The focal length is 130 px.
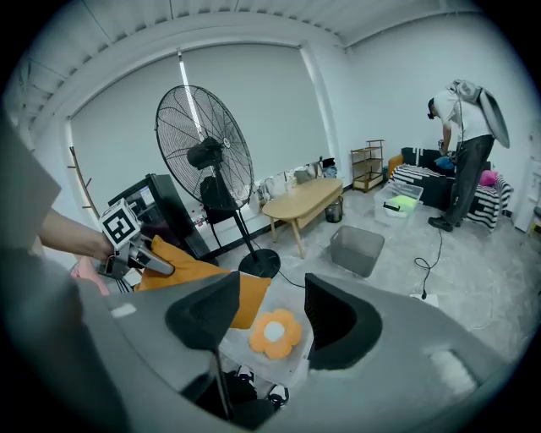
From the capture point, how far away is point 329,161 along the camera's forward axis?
1.698 meters

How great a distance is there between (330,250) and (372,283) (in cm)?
44.7

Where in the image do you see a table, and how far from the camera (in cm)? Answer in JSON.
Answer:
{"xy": [303, 199], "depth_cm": 113.0}

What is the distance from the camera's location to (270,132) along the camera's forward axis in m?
1.395

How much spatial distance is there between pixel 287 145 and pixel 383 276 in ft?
5.474

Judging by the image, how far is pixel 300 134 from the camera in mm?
1538

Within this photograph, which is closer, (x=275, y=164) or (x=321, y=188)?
(x=321, y=188)

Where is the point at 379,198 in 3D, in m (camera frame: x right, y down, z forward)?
(1.098, -0.133, 1.071)

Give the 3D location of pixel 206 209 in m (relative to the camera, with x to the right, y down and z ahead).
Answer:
(-0.678, -0.022, 1.252)

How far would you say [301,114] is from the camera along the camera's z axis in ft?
4.792

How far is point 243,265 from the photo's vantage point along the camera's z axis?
1132mm

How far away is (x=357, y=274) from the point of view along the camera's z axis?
30.16 inches

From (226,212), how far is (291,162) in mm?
1026

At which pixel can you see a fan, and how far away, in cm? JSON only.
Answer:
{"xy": [203, 161], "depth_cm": 67.3}

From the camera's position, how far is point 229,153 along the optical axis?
2.314ft

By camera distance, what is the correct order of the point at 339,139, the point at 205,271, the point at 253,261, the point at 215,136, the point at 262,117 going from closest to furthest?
the point at 205,271 → the point at 215,136 → the point at 253,261 → the point at 262,117 → the point at 339,139

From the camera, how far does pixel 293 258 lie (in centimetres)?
110.9

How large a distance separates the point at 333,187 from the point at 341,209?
330mm

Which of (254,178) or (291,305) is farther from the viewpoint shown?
(254,178)
